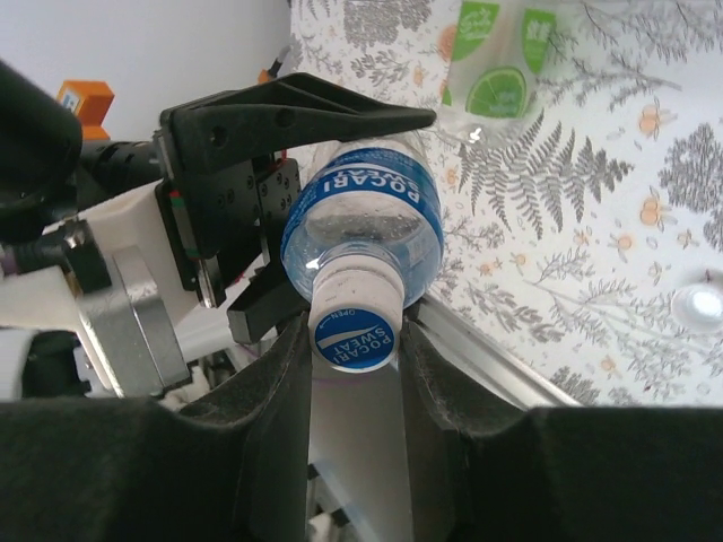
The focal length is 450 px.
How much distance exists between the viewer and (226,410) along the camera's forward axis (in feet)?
0.233

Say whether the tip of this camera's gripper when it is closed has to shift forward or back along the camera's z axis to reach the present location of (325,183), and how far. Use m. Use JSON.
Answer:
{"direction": "forward", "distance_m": 0.020}

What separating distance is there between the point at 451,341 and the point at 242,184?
0.337m

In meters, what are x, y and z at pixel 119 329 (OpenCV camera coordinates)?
(-0.076, 0.019, 0.137)

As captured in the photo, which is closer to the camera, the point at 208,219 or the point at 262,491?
the point at 262,491

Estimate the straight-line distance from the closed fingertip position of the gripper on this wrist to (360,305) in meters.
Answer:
0.023

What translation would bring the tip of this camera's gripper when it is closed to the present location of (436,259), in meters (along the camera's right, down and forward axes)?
(0.030, -0.023, 0.023)

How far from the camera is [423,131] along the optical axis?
45.4cm

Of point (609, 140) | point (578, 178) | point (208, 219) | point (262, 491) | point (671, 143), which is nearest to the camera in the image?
point (262, 491)

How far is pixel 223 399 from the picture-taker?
7.9 centimetres

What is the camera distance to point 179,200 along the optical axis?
6.89 inches

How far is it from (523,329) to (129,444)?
1.315 feet

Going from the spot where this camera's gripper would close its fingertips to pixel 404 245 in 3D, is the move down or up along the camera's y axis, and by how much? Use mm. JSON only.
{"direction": "up", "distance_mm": 28}

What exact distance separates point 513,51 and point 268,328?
250 mm

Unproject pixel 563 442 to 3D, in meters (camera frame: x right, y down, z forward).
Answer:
(0.015, 0.013, 0.033)

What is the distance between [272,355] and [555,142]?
312 mm

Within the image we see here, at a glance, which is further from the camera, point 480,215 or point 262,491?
point 480,215

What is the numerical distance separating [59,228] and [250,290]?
8.8cm

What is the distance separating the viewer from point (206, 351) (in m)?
0.477

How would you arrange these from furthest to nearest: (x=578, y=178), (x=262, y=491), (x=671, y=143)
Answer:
(x=578, y=178) → (x=671, y=143) → (x=262, y=491)

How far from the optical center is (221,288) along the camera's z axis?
0.686 feet

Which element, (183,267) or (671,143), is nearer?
(183,267)

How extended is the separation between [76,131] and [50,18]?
0.471 m

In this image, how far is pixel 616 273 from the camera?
1.053ft

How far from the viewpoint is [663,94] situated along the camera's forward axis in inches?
10.82

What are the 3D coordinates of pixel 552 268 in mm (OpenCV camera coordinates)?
(155, -1, 363)

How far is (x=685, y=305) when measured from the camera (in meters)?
0.287
